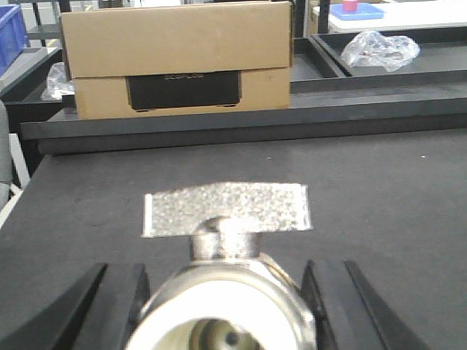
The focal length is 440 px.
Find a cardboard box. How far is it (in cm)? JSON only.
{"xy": [208, 57], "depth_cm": 94.9}
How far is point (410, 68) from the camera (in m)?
1.72
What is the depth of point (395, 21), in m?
2.27
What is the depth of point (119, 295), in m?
0.10
